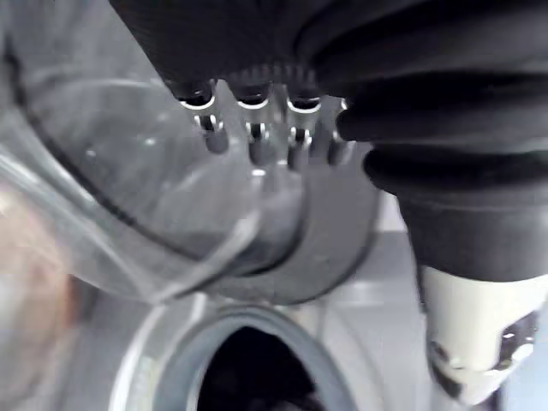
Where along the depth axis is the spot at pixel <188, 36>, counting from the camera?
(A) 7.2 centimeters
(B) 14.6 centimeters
(A) 7.2 centimeters
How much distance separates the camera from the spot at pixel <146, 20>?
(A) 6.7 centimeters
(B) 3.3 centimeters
(A) 6.7 centimeters
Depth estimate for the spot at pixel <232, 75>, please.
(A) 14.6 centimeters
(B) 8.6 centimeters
(B) 8.6 centimeters
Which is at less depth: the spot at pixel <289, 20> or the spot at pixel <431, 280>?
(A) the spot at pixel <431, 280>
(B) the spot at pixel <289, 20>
(B) the spot at pixel <289, 20>
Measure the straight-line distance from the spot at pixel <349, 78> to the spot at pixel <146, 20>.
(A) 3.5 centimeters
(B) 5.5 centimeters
(B) 5.5 centimeters
